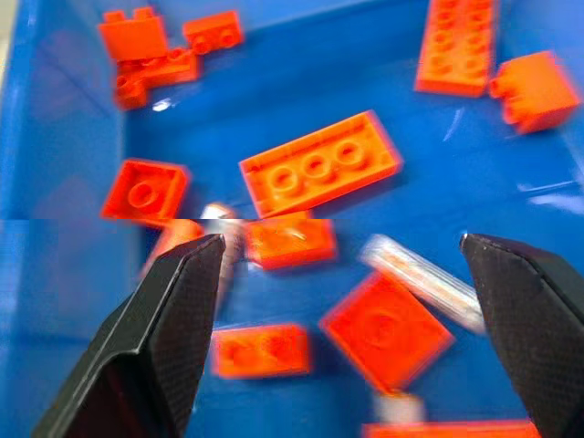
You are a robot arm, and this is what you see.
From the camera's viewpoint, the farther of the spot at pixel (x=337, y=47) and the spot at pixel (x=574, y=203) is the spot at pixel (x=337, y=47).
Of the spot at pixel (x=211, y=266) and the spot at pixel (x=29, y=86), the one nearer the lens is the spot at pixel (x=211, y=266).
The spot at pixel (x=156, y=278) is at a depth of 71 millimeters.
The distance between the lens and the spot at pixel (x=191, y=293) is 75 millimeters.
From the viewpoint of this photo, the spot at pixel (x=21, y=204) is 119 millimeters away.
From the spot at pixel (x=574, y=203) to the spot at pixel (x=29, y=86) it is 225 millimeters.
